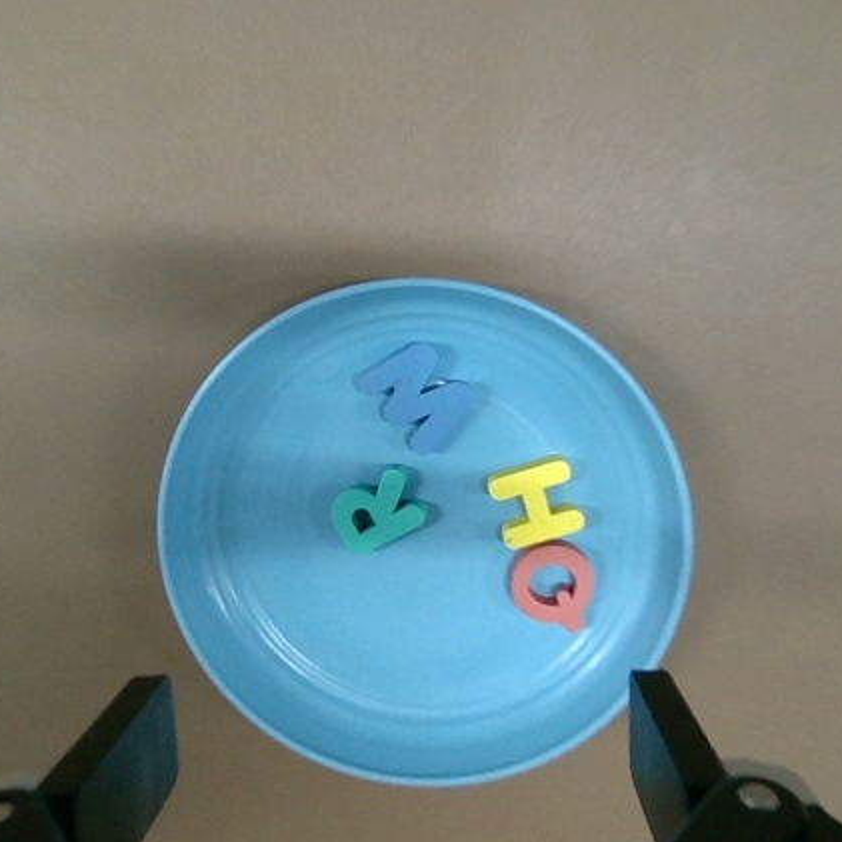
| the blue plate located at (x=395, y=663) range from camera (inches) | 12.4 |
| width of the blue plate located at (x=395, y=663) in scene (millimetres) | 195 |
